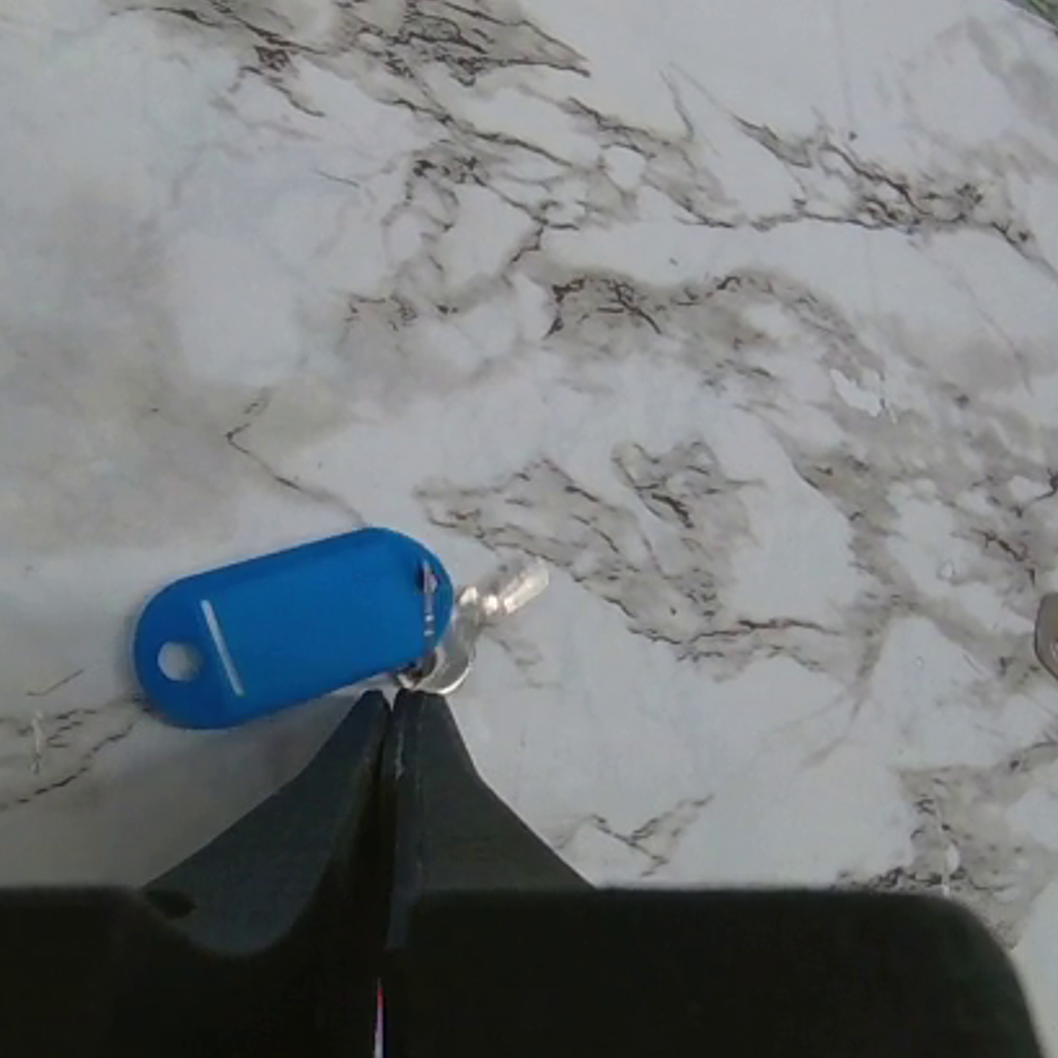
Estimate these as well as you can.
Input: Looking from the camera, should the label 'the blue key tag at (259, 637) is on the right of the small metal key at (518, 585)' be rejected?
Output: yes
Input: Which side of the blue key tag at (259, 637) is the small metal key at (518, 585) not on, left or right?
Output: left
